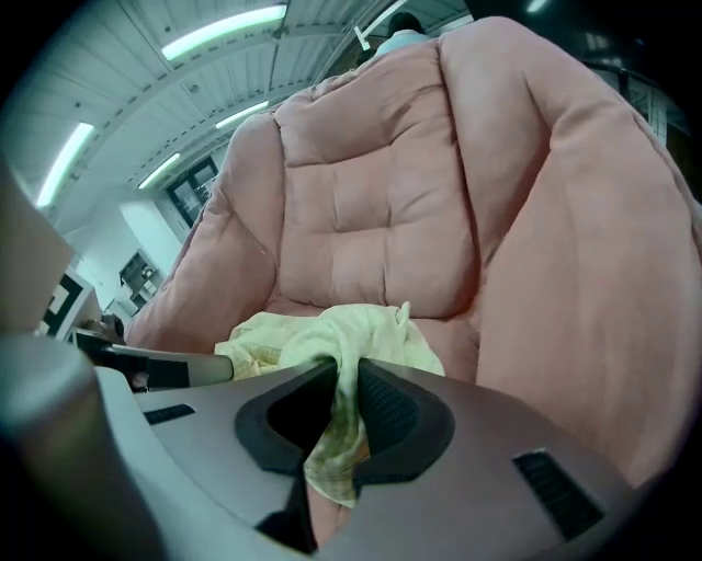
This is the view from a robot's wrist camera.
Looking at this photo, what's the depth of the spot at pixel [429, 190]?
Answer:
18.2 cm or so.
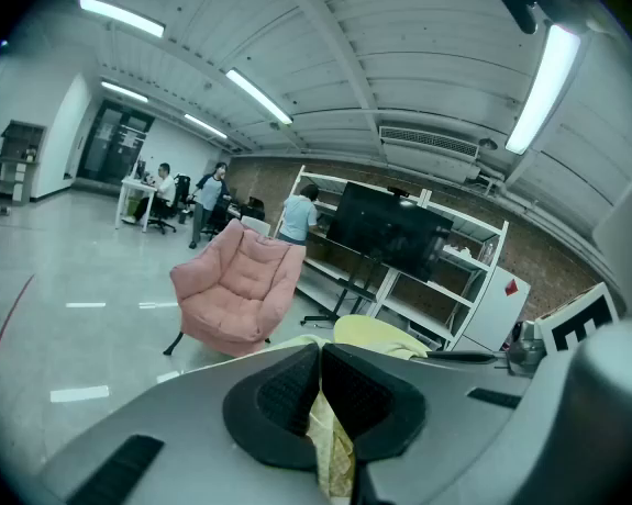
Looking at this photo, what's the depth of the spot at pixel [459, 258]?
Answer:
148.6 cm or so.
